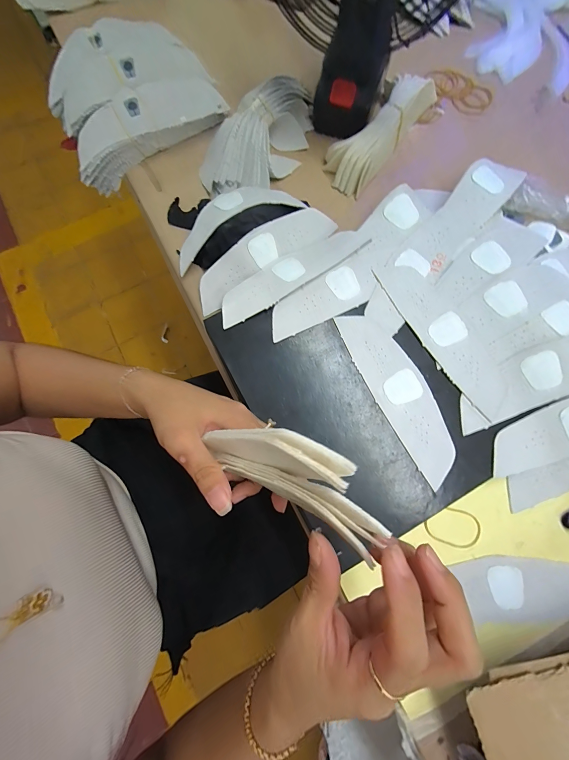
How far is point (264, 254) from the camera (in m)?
0.357
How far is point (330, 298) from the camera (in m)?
0.339
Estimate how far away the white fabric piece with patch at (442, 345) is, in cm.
33.1
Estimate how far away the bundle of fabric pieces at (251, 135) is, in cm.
39.1
